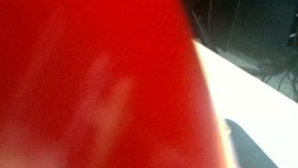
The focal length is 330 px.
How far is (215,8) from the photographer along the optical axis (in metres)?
1.61

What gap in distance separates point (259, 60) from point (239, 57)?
0.10 metres

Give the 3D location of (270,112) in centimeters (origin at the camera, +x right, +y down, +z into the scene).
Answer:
(16.1, 3.6, 45.7)

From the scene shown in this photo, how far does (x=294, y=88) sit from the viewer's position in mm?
1633

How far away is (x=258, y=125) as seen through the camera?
42.7 centimetres

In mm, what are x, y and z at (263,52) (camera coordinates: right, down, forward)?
(576, -164, 1706)

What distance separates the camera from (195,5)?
152.7 centimetres

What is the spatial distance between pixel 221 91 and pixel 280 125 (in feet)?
0.29

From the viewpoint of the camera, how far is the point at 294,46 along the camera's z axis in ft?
5.57

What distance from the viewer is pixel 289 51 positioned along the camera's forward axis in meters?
1.68

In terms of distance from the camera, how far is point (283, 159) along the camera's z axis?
0.38 metres

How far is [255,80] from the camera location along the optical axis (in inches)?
20.35

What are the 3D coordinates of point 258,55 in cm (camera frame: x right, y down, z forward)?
(56.1, -15.1, 172.9)

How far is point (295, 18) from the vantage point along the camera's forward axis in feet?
5.24
